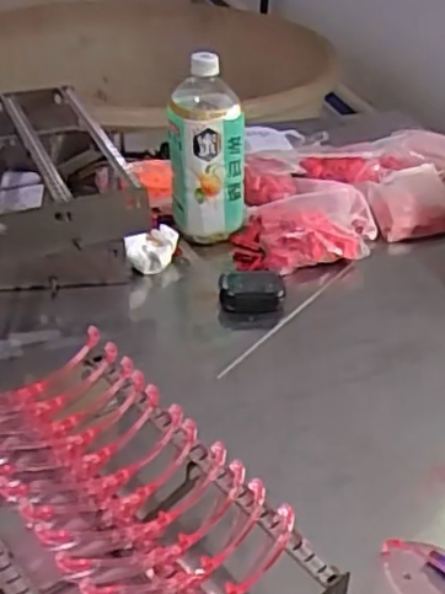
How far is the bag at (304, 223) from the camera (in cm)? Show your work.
Opposite edges: (232, 248), (373, 219)
Real size ≈ 18.7 cm
Size in the image = sqrt((373 - 232)^2 + (248 - 219)^2) = 144 px
Focal length ≈ 750 px
Depth = focal length * real size / size in the image = 750 * 18.7 / 144 = 97.4 cm
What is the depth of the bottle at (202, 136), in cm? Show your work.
Opposite edges: (206, 51), (205, 244)
Real size ≈ 23.6 cm
Size in the image = sqrt((206 - 205)^2 + (244 - 51)^2) = 193 px
Depth = focal length * real size / size in the image = 750 * 23.6 / 193 = 91.7 cm
